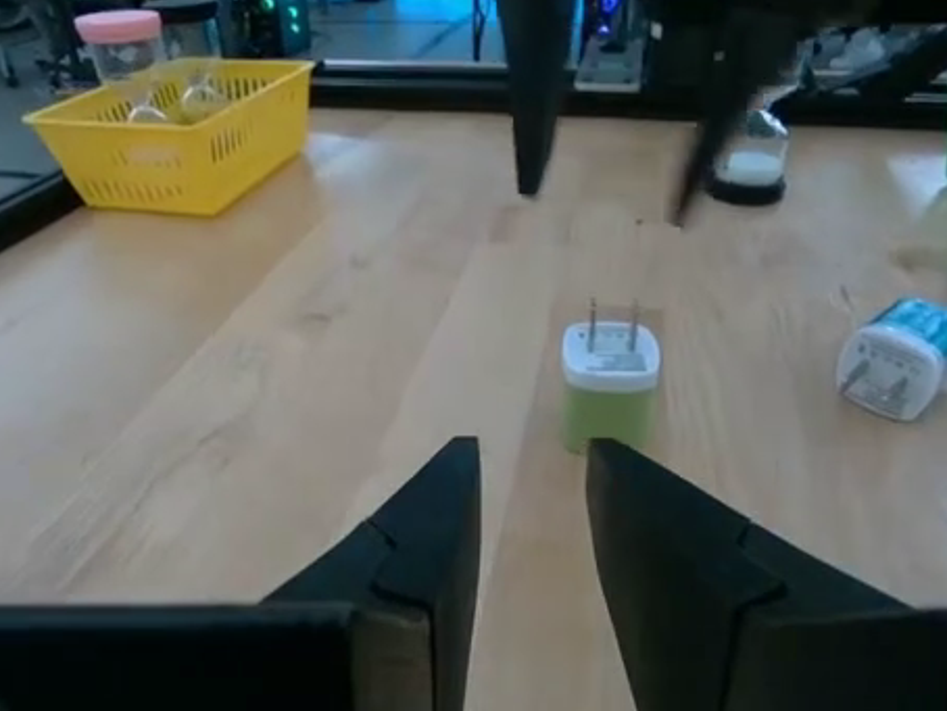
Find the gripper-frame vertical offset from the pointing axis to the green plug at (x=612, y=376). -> down: 2.4 cm
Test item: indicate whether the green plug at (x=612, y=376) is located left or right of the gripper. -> right
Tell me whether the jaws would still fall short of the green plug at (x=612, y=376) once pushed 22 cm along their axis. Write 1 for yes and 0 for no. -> 0
